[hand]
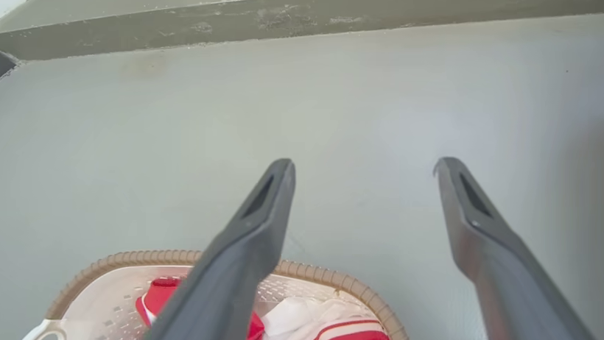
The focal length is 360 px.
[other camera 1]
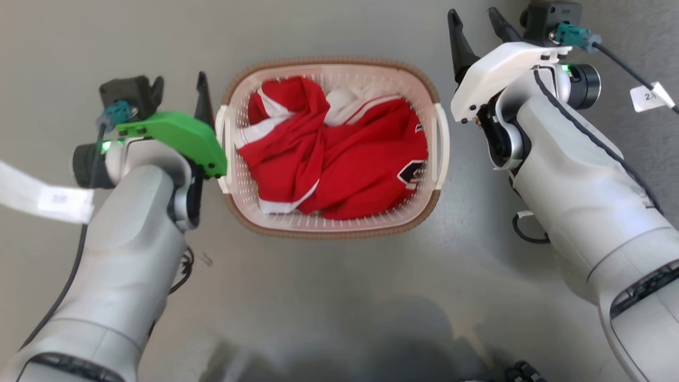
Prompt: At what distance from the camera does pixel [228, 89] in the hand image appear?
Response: About 53.8cm

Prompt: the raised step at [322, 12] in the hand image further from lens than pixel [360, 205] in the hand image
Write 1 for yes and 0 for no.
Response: 1

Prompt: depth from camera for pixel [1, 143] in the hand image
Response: About 66.9cm

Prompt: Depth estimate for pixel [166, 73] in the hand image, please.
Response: About 59.7cm

